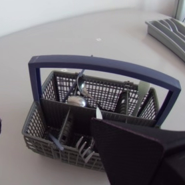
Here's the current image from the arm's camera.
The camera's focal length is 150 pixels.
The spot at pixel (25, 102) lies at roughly 38.4 centimetres from the camera.
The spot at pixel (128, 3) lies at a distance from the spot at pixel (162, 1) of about 44.8 centimetres.
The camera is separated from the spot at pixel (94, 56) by 53.5 centimetres.
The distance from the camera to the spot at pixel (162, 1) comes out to 105.9 centimetres.
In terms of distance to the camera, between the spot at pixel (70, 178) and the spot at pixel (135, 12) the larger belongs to the spot at pixel (135, 12).
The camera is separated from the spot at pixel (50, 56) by 18.7 centimetres.
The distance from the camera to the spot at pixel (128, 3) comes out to 90.6 centimetres.
